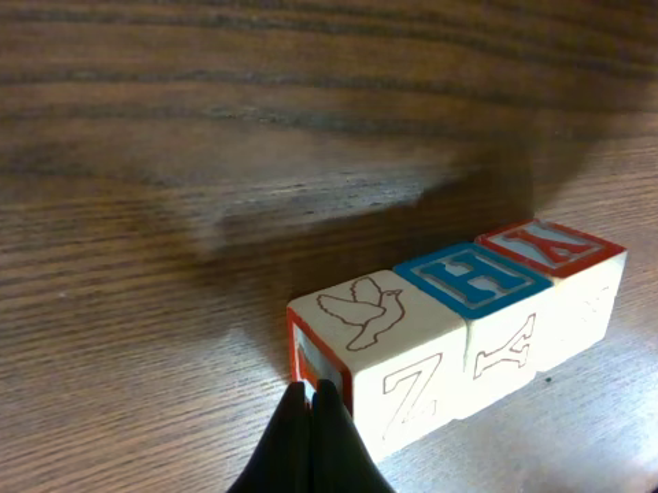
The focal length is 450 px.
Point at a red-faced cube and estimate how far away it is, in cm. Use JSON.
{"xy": [575, 258], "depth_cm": 12.0}
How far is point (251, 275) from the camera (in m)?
0.101
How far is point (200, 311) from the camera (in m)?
0.098
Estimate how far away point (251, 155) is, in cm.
9.1
